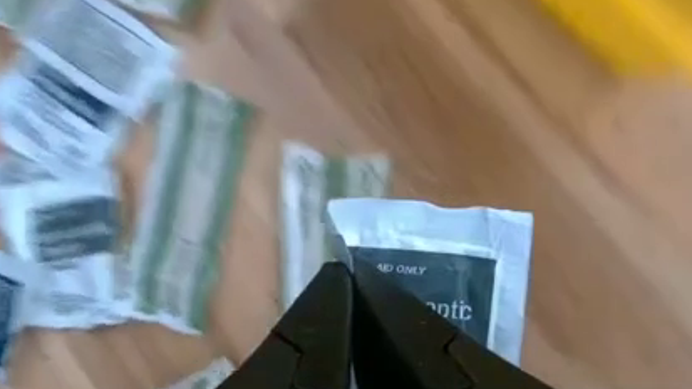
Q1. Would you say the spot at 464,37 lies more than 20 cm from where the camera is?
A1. no

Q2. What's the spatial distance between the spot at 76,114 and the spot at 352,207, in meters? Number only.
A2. 0.105

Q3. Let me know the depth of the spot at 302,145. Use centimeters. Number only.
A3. 17.7

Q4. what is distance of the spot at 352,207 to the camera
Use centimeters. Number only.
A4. 17.3

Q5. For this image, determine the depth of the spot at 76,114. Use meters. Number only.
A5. 0.187

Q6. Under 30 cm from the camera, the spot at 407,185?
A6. yes

